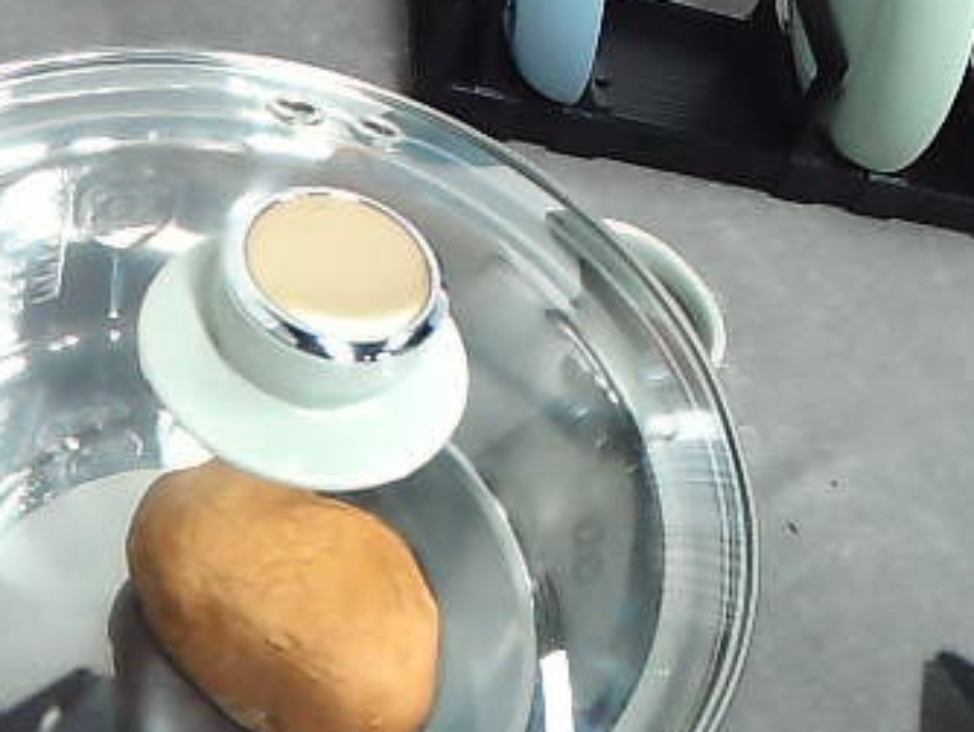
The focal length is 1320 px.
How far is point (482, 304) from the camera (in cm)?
39.8
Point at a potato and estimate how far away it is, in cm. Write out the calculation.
Position in the image: (287, 599)
Endpoints: (129, 532), (432, 684)
Size in pixels = √((432 − 129)² + (684 − 532)²) = 339 px
True size ≈ 8.6 cm
Depth = focal length × true size / size in pixels = 1320 × 8.6 / 339 = 33.5 cm
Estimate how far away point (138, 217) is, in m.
0.38
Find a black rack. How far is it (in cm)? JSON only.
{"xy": [695, 94], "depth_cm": 68.7}
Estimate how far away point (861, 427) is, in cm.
59.1
